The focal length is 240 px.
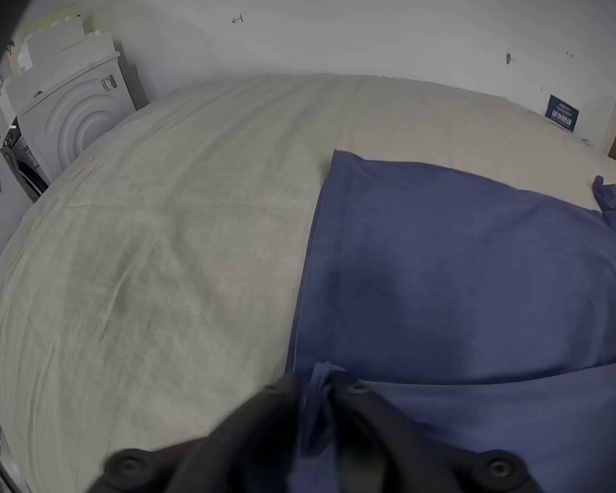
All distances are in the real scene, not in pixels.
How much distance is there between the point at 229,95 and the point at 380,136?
484 millimetres

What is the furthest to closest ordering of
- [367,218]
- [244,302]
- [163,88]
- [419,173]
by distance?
[163,88] → [419,173] → [367,218] → [244,302]

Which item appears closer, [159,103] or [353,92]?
[353,92]

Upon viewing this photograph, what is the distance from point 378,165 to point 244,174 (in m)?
0.14

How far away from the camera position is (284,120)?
341mm

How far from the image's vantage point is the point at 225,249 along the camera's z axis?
181 millimetres

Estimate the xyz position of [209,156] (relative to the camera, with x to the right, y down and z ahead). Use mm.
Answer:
(-129, -120, 286)

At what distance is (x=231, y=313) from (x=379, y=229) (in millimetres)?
119

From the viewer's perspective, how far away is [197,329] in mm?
141

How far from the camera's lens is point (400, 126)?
308 mm

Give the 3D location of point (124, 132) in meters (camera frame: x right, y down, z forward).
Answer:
(-0.552, -0.358, 0.534)

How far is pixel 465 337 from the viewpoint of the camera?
0.12 m

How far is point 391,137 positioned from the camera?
0.920ft

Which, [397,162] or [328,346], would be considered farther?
[397,162]

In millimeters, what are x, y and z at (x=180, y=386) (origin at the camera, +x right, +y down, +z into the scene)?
(-80, 84, 117)

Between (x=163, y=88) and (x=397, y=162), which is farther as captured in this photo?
(x=163, y=88)

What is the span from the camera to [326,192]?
8.08 inches

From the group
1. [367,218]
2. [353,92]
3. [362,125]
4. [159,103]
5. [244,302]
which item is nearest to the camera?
[244,302]

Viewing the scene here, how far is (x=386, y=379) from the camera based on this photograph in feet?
0.36

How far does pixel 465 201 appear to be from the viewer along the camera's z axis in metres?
0.18

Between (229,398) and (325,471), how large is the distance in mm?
67

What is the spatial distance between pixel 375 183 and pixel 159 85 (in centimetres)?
130.4

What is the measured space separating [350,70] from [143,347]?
964 millimetres
